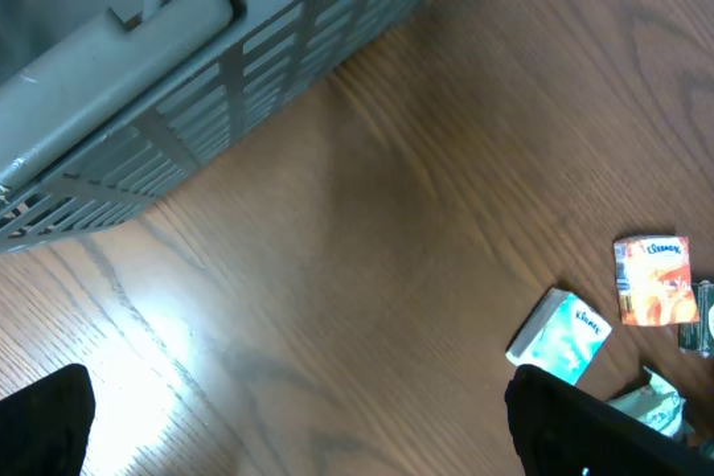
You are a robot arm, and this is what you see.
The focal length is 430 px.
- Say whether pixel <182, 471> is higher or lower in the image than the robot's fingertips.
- Lower.
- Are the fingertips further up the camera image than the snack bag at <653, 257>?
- No.
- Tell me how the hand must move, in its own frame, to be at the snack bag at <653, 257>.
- 0.297m right / 0.097m down / 0.241m forward.
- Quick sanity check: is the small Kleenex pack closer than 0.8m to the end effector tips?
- Yes.
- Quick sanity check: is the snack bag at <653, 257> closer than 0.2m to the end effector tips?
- No.
